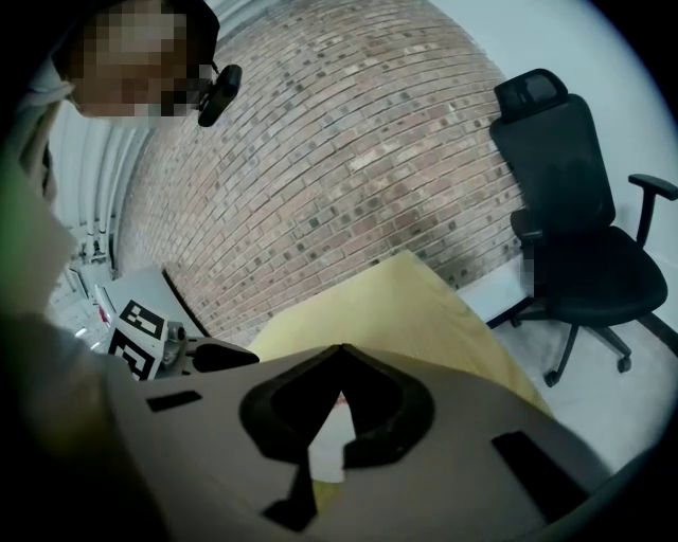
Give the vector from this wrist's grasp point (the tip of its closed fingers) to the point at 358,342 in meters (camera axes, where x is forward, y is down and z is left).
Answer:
(0.141, 0.074, -0.036)

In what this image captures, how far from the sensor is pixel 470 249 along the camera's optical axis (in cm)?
63.7

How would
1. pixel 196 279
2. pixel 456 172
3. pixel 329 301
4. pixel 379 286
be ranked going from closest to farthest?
pixel 379 286
pixel 329 301
pixel 456 172
pixel 196 279

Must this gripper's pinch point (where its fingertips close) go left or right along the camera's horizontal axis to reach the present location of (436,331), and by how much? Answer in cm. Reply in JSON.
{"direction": "right", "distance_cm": 13.0}

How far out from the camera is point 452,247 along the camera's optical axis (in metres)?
0.650

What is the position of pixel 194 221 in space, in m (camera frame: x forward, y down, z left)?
(0.780, -0.276, 0.923)

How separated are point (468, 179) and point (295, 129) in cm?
79.5

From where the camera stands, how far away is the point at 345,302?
0.409 metres

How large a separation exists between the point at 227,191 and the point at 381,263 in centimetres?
84.7

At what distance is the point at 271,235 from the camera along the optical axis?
747 mm

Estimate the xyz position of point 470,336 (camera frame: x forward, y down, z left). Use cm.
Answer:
(14.2, 8.0, -14.6)

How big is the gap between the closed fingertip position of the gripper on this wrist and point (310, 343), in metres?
0.249

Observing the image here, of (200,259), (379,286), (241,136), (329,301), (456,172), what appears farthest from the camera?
(200,259)

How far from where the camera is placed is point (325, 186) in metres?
0.642

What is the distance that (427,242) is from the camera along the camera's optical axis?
0.663 metres

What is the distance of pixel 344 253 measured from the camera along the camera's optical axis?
2.399 feet

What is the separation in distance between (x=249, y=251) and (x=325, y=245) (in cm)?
43.0

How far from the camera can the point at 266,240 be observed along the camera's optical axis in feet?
2.495

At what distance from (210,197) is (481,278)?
5.021 ft

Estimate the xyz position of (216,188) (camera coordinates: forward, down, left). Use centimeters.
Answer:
(69.5, -41.9, 67.9)

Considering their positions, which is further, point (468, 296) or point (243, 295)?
point (243, 295)

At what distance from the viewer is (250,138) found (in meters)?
0.591

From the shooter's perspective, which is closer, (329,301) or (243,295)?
(329,301)

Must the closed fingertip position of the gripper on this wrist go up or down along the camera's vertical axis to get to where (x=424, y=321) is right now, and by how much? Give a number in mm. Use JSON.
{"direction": "down", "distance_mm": 27}

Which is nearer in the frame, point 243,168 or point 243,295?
point 243,168

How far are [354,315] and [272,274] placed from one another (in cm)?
63.5

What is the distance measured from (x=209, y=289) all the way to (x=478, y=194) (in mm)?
1676
